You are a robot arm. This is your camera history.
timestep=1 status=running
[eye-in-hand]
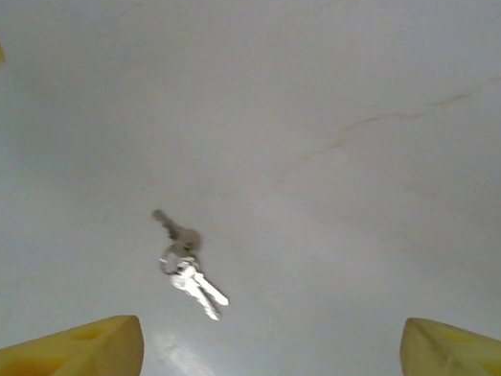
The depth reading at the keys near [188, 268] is 21.9 cm.
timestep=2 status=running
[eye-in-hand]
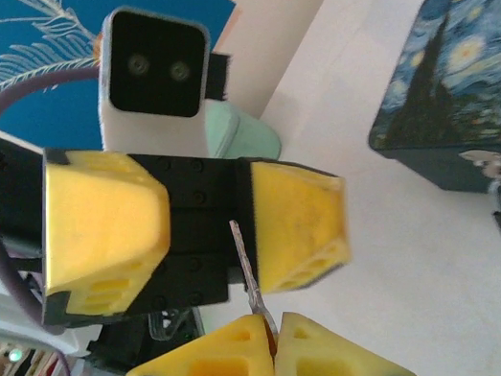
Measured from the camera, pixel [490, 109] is 18.1 cm away.
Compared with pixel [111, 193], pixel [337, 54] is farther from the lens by 45.7 cm.
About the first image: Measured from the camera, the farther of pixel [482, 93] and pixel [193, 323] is pixel [193, 323].
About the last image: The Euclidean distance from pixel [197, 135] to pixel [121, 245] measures 10.3 cm.
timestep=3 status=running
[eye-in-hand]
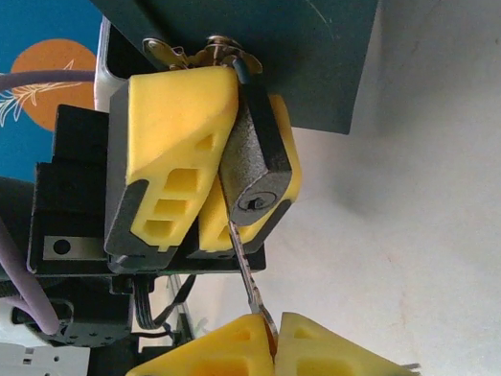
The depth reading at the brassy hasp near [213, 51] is 11.9 cm.
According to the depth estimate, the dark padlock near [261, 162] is 9.5 cm from the camera.
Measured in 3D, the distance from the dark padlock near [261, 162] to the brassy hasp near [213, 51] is 4.6 cm.
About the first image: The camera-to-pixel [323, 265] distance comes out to 19.0 cm.
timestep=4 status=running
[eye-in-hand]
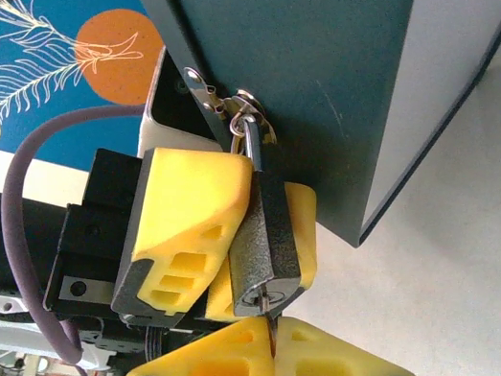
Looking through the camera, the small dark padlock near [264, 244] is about 8.9 cm away.
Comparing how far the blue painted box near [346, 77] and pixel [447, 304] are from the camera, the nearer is the blue painted box near [346, 77].
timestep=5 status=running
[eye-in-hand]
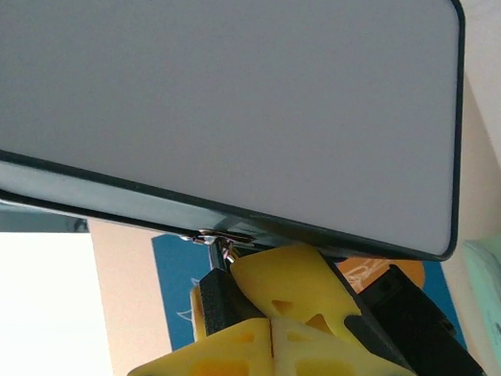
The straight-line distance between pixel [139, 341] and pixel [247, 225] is 88.9 cm.
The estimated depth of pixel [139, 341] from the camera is 89.6 cm.
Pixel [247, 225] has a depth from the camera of 12.4 cm.
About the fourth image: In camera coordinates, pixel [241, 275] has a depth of 9.4 cm.
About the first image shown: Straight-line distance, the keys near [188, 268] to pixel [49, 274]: 10.7 cm.
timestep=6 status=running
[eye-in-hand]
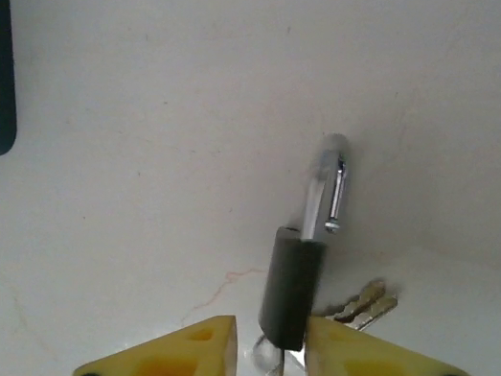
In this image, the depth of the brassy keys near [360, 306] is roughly 11.9 cm.
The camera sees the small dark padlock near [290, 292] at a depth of 10.6 cm.
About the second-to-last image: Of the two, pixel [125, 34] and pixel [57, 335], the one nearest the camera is pixel [125, 34].
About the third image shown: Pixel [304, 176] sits 26.1 cm from the camera.
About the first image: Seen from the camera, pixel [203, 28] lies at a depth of 24.9 cm.
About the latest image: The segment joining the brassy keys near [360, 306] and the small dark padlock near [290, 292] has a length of 2.9 cm.
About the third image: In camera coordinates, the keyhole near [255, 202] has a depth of 10.6 cm.
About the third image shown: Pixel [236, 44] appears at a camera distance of 11.9 cm.
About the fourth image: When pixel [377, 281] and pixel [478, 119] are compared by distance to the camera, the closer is pixel [478, 119].
